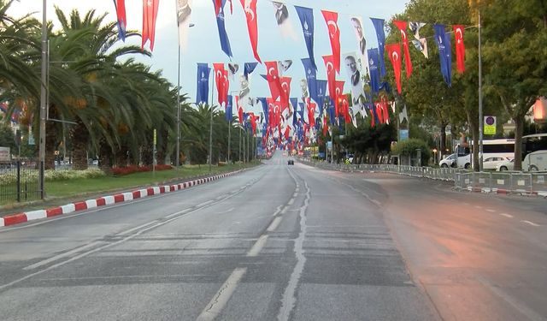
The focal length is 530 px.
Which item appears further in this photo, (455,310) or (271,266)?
(271,266)

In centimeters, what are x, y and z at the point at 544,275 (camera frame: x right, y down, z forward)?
(378, 160, 735)

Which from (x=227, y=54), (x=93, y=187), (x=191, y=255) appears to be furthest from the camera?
(x=93, y=187)

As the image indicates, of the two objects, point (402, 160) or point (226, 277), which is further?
point (402, 160)

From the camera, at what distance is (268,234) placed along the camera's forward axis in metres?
11.3

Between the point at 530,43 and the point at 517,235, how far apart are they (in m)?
17.8

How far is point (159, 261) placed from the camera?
26.9ft

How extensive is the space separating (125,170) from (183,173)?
9.87 meters

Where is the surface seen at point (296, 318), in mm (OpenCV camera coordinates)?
(225, 1570, 5234)

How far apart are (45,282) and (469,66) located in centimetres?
3024

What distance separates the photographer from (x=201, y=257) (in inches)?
337

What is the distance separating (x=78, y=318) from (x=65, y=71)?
21.1m

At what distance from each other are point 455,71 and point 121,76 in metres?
21.0

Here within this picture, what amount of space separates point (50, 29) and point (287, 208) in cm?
2073

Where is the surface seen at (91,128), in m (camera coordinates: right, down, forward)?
(-11.09, -1.93, 32.19)

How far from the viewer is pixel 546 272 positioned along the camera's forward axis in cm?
752

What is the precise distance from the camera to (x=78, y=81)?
25516 mm

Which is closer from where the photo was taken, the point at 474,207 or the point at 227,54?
the point at 474,207

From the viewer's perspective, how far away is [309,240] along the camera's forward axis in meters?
10.4

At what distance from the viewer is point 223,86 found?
4066 cm

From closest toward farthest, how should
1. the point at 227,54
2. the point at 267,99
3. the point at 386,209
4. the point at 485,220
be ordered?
1. the point at 485,220
2. the point at 386,209
3. the point at 227,54
4. the point at 267,99

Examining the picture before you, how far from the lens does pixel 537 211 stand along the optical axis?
17.1 metres

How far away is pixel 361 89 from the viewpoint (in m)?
39.4
